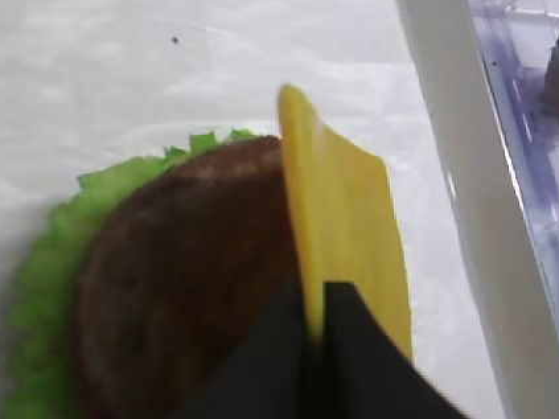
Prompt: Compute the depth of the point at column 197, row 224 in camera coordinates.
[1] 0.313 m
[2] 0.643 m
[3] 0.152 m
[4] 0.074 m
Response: [3] 0.152 m

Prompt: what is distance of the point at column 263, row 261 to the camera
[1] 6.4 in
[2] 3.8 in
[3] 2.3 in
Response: [1] 6.4 in

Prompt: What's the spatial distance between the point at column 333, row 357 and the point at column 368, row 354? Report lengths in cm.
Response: 0.7 cm

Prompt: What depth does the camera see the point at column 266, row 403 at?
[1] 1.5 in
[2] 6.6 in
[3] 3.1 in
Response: [3] 3.1 in

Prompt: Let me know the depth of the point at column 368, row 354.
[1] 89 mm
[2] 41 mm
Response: [1] 89 mm

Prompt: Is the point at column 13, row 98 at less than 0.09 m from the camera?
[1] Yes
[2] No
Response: [2] No

